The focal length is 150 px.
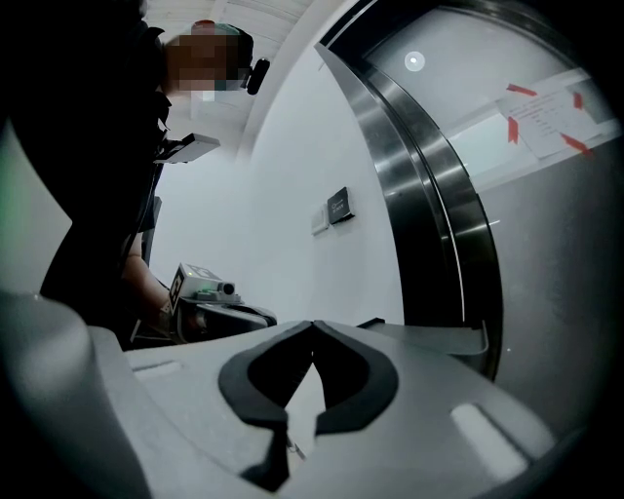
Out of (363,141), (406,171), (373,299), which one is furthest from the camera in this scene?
(363,141)

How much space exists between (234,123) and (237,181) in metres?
1.673

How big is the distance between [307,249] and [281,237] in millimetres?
246

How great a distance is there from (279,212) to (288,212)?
0.114 metres

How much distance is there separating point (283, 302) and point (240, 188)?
7.169ft

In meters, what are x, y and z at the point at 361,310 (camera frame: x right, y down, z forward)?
(0.112, 0.145, 0.322)

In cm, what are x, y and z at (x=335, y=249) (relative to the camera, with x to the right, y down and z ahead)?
(6.4, 0.3, 41.7)

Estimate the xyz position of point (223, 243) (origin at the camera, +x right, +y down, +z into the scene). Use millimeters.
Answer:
(-1221, -78, 1825)

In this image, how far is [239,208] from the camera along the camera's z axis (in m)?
2.013

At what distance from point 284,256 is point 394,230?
525mm

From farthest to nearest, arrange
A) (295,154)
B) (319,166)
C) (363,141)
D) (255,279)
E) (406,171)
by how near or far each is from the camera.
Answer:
(255,279), (295,154), (319,166), (363,141), (406,171)

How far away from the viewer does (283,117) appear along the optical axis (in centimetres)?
108.7

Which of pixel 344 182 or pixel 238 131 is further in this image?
pixel 238 131

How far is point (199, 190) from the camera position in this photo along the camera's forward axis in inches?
69.94

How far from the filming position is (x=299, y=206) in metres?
0.610

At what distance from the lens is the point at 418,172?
7.82 inches

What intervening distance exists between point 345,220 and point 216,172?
8.524 ft

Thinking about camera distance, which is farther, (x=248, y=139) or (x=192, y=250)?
(x=248, y=139)

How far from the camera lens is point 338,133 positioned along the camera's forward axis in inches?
17.87

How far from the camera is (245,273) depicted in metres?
1.293

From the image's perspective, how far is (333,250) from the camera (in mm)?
424

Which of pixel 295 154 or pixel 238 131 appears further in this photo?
pixel 238 131

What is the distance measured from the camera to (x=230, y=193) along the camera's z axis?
6.719ft
